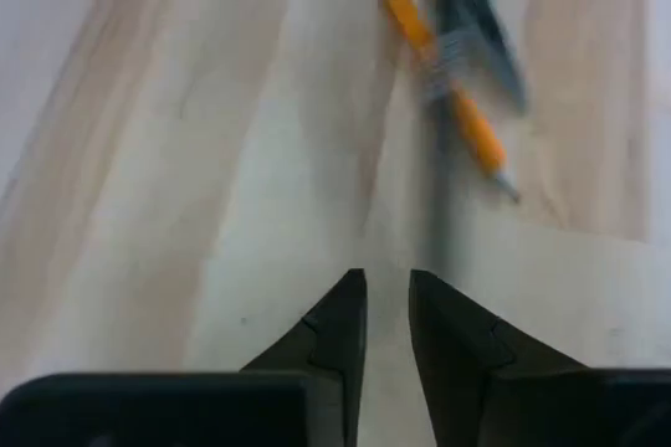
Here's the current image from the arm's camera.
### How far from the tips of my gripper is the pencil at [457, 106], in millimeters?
around 68 millimeters

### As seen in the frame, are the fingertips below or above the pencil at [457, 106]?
below

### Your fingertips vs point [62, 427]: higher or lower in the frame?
higher

